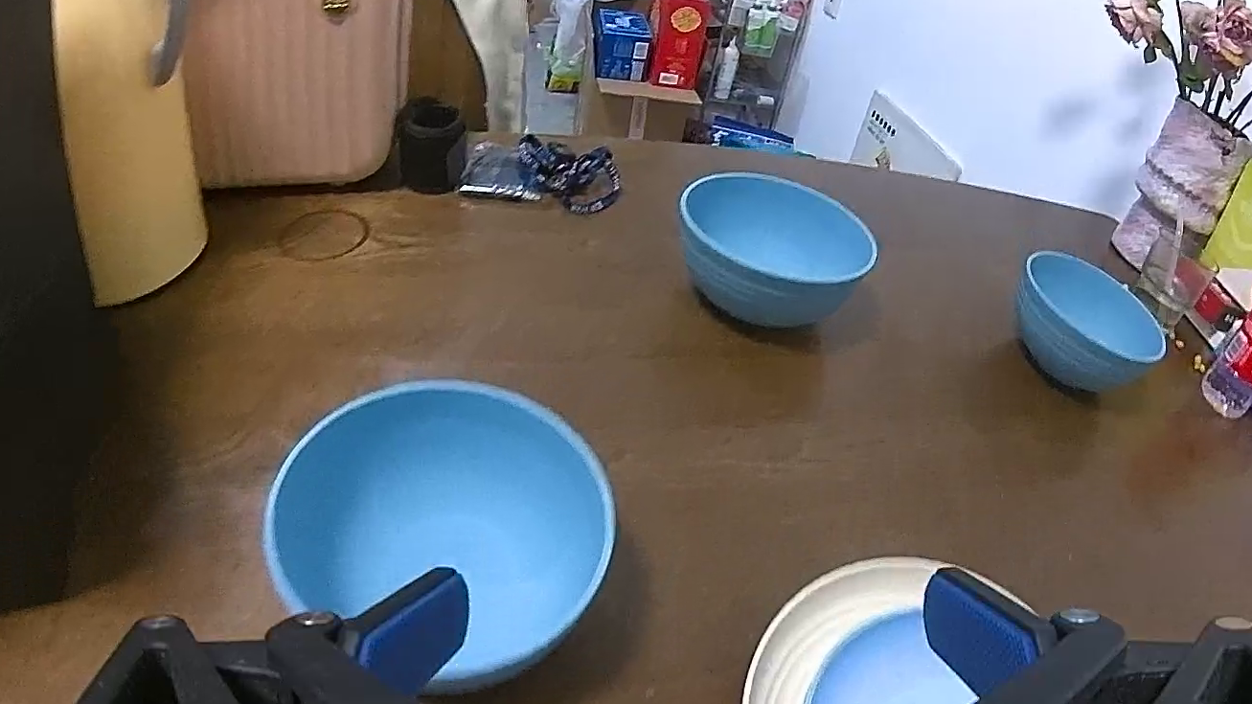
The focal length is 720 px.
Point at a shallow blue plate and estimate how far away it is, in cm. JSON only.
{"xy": [884, 687], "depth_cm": 32.7}
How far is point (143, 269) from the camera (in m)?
0.412
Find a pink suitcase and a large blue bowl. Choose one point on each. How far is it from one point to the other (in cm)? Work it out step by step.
Pink suitcase: pixel (294, 64), depth ≈ 46.8 cm
Large blue bowl: pixel (778, 276), depth ≈ 46.8 cm
Offset across the image ≈ 42.6 cm
Depth offset = 46.8 − 46.8 = 0.0 cm
Total distance = √(offset across the image² + depth offset²) = √(42.6² + 0.0²) = 42.6 cm
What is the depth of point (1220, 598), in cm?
43.9
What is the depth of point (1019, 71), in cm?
118.0
